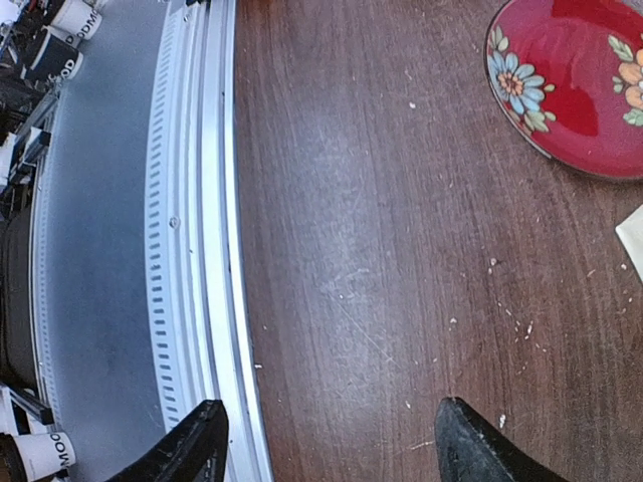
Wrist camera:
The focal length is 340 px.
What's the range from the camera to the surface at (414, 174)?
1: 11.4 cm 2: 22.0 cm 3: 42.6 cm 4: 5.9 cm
2: 22.0 cm
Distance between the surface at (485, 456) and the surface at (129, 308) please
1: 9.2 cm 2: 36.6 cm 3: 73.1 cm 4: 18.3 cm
2: 36.6 cm
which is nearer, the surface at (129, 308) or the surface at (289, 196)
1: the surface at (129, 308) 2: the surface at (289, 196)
2: the surface at (289, 196)
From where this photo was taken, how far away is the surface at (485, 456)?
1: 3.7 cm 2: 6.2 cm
2: 6.2 cm
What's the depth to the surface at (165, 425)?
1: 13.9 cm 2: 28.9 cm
2: 28.9 cm
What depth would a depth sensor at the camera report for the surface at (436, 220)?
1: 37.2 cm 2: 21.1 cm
2: 21.1 cm
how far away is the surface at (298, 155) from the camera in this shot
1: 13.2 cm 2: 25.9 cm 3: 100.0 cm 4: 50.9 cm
2: 25.9 cm
